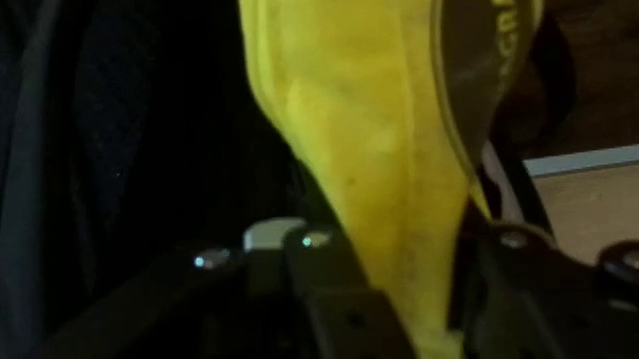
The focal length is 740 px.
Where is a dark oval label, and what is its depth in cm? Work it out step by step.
Pixel: (486, 21)
Edges: (433, 42), (527, 48)
Size in the image = √((527 - 433)² + (48 - 42)²) = 94 px
Actual size ≈ 1.7 cm
Distance = focal length × actual size / size in the image = 740 × 1.7 / 94 = 13.4 cm
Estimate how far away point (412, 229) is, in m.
0.132
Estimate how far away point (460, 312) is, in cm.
14.0
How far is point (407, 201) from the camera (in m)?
0.131
